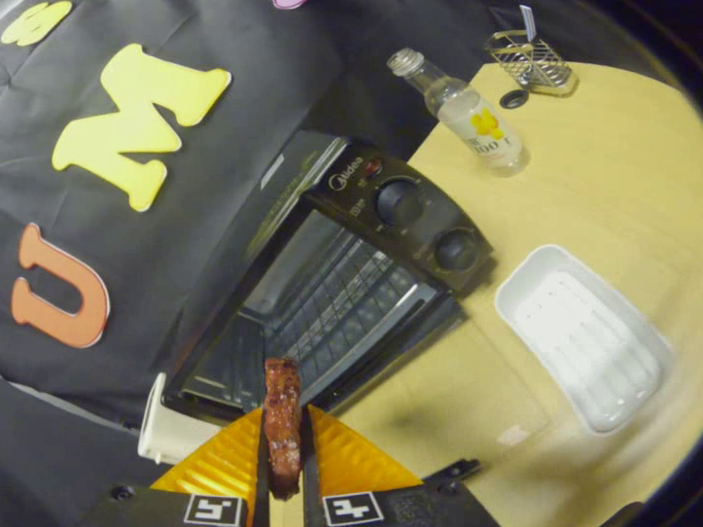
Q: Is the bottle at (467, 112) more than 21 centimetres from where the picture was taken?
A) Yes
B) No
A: A) Yes
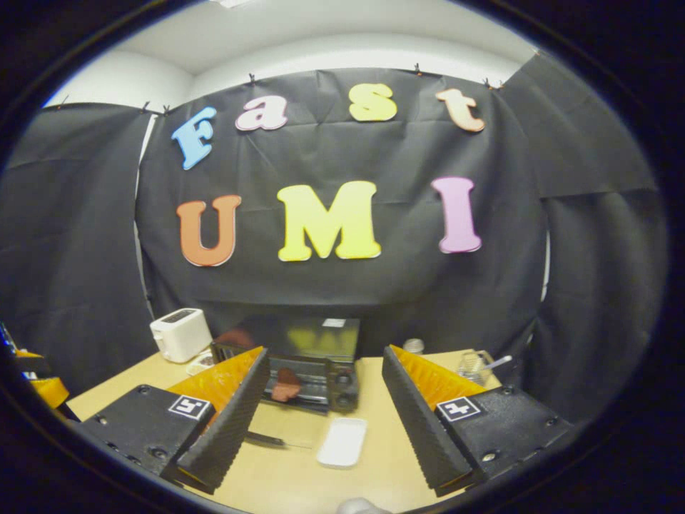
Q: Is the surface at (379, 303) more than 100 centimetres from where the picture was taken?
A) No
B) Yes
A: A) No
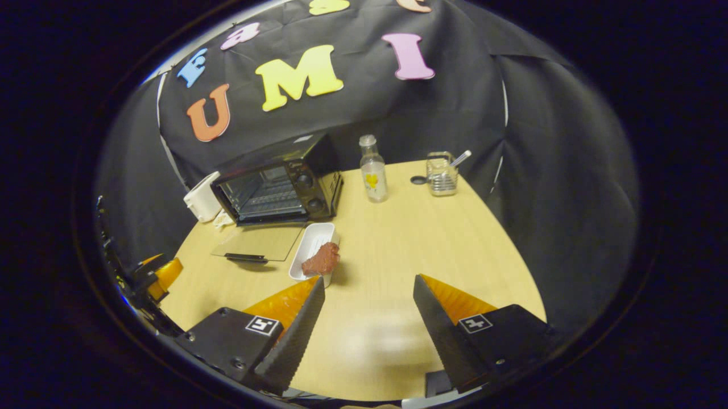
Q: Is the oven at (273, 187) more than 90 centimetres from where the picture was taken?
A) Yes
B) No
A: B) No
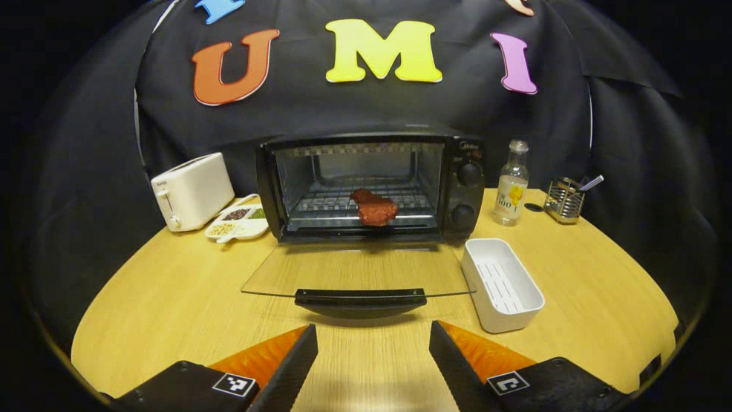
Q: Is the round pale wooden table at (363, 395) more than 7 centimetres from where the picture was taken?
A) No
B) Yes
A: B) Yes
